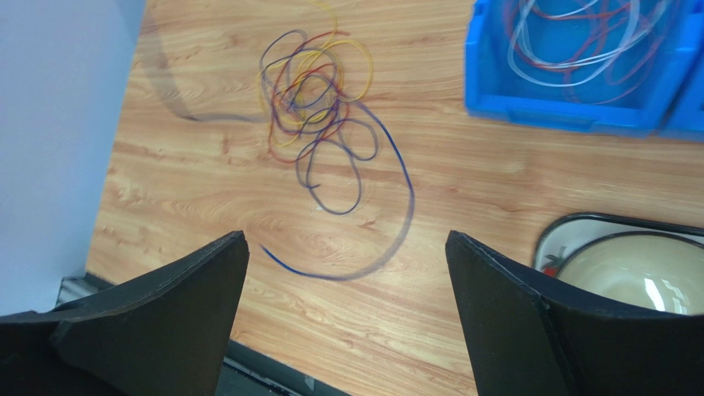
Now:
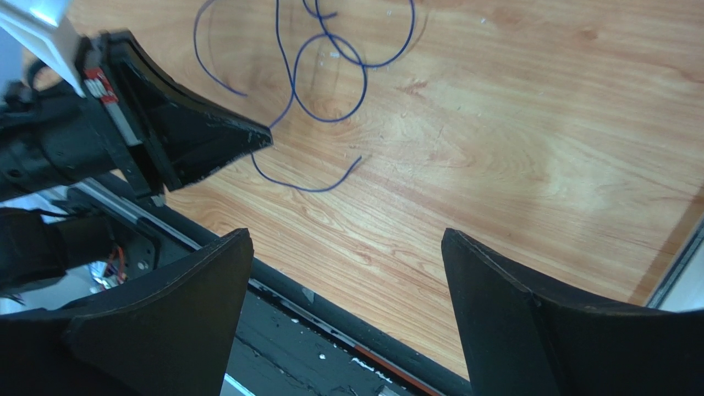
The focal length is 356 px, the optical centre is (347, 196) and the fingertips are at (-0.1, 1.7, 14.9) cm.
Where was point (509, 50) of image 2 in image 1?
[416, 200]
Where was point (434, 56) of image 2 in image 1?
[376, 205]
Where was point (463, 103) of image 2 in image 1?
[396, 231]
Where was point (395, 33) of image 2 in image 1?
[353, 194]
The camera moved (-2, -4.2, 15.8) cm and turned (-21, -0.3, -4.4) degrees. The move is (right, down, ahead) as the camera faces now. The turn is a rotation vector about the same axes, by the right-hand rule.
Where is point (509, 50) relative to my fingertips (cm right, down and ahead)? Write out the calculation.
Same point in image 1: (416, 200)
Lens distortion: small
Without the rotation = (416, 200) rotated by (21, 0.3, 4.4) degrees = (427, 70)
Parallax in x = 427 - 509 = -82 px
Pixels from centre = 427 - 347 = 80 px
Depth = (focal length * move right - pixels from centre * move ahead) / parallax = (356 * (-2) - 80 * 15.8) / (-82) = (-712 - 1264) / (-82) = -1976 / (-82) = 24.1 cm
Right of the camera ~ 11.0 cm
Down from the camera ~ -10.0 cm
From the fingertips = (right, down, depth) - fingertips = (11.0, -10.0, 24.1) - (-0.1, 1.7, 14.9) = (11.1, -11.7, 9.2) cm
Between the fingers? no
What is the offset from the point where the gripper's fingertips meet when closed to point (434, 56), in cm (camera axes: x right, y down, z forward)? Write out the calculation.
Same point in image 1: (376, 205)
Lens distortion: small
Without the rotation = (376, 205) rotated by (21, 0.3, 4.4) degrees = (384, 72)
Parallax in x = 384 - 434 = -50 px
Pixels from centre = 384 - 347 = 37 px
Depth = (focal length * move right - pixels from centre * move ahead) / parallax = (356 * (-2) - 37 * 15.8) / (-50) = (-712 - 584.6) / (-50) = -1296.6 / (-50) = 25.9 cm
Right of the camera = (x - centre x) * depth / focal length = (434 - 347) * 25.9 / 356 = 6.3 cm
Down from the camera = (y - centre y) * depth / focal length = (56 - 196) * 25.9 / 356 = -10.2 cm
From the fingertips = (right, down, depth) - fingertips = (6.3, -10.2, 25.9) - (-0.1, 1.7, 14.9) = (6.4, -11.9, 11.0) cm
Between the fingers? no
